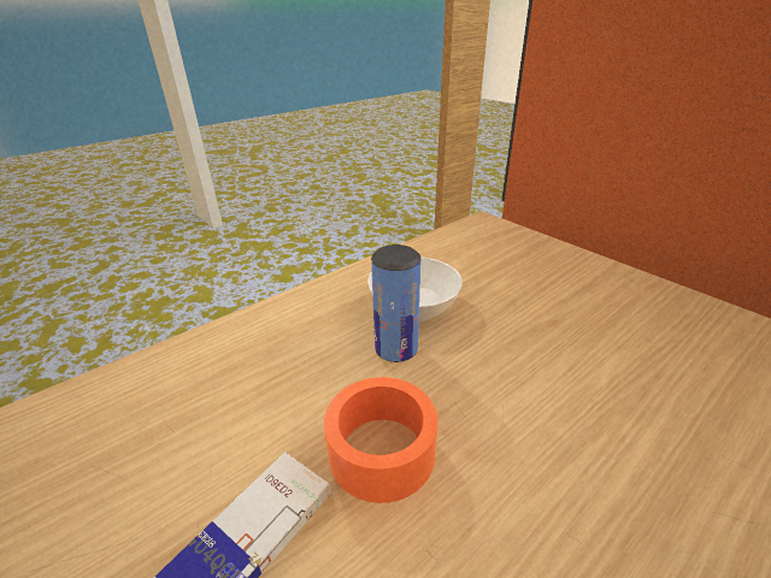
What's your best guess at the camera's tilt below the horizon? 33°
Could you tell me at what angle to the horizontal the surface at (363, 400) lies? 90°
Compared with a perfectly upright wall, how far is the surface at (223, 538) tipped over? 90°
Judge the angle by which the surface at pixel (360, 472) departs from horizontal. 89°
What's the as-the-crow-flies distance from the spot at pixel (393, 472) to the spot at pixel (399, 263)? 7.8 in
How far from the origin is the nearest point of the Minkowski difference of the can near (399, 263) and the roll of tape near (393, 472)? 2.7 in
